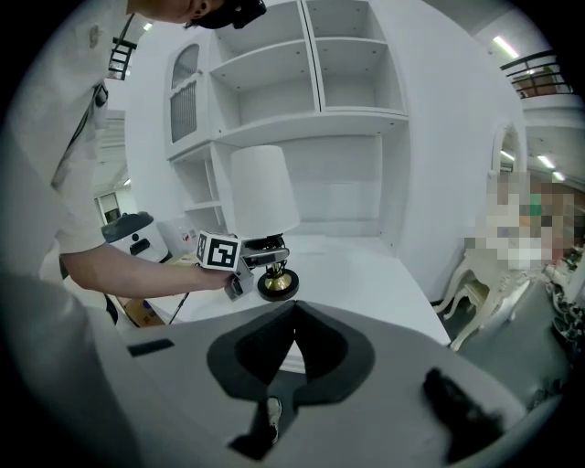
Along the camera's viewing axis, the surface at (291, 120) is 37.2 cm out.
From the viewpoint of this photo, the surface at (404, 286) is 35.5 cm away.
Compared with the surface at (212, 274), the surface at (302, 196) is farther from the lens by 44.7 cm.
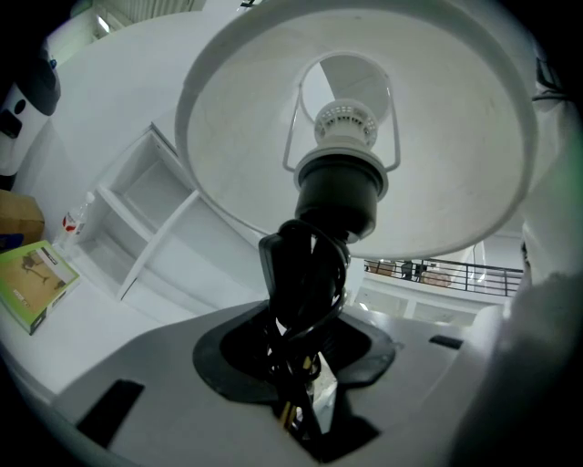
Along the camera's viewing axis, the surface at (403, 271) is 348.3 cm out.
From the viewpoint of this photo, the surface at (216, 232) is 68.1 cm away.
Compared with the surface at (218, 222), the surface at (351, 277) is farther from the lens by 106.5 cm.
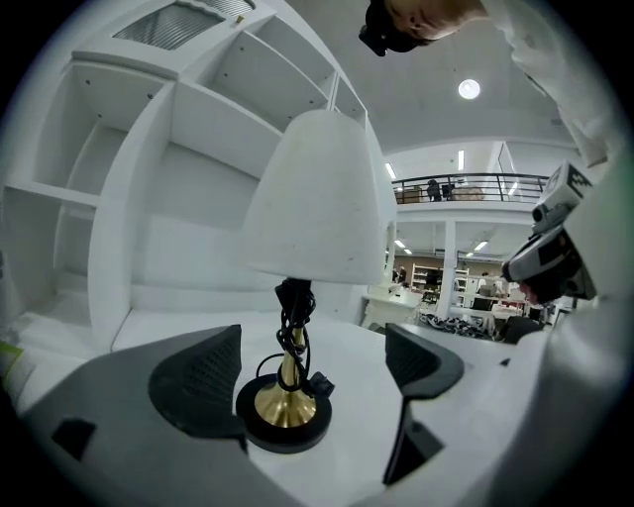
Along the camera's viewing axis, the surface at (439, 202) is 298.2 cm out.
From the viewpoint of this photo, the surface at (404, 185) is 387.3 cm away.
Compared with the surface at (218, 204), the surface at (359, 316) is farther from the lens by 85.2 cm.
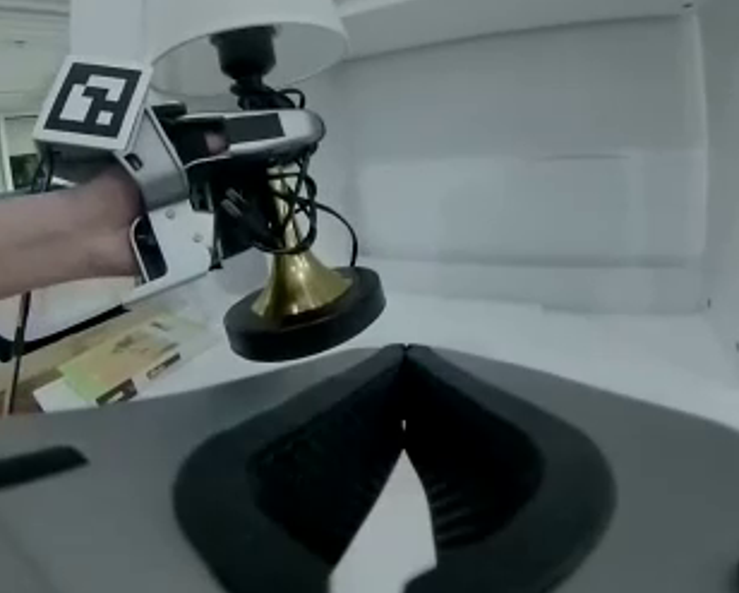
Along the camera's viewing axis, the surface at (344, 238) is 78.0 cm out.
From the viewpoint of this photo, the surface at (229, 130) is 21.0 cm away.
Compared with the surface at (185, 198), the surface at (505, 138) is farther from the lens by 35.4 cm.
